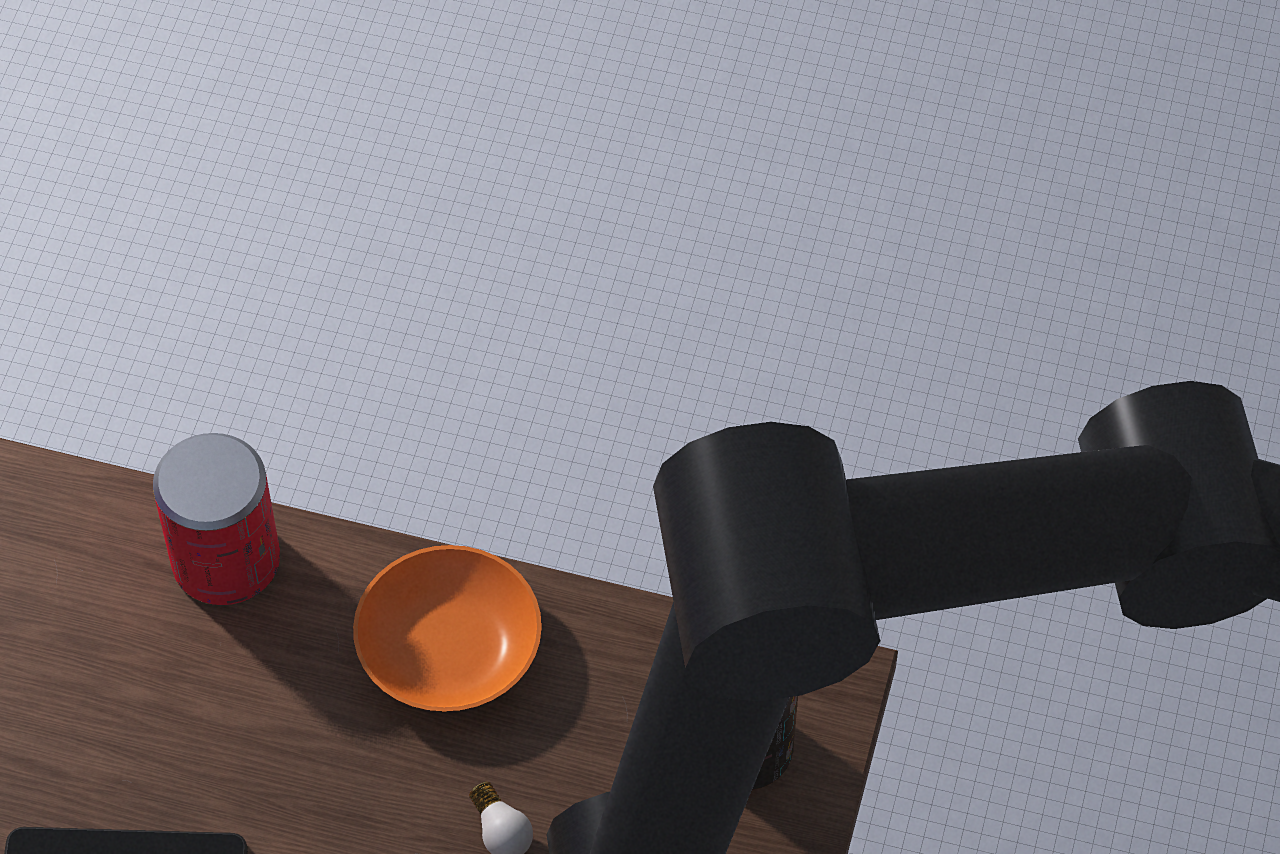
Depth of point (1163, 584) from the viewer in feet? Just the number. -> 6.3
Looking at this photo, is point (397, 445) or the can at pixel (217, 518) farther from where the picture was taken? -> point (397, 445)
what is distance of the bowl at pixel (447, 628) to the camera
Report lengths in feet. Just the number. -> 7.5
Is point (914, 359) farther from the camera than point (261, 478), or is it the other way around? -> point (914, 359)
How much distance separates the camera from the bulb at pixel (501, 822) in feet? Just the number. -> 7.1
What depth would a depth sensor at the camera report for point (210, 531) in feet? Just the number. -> 7.2
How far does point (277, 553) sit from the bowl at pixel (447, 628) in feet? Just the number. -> 0.4
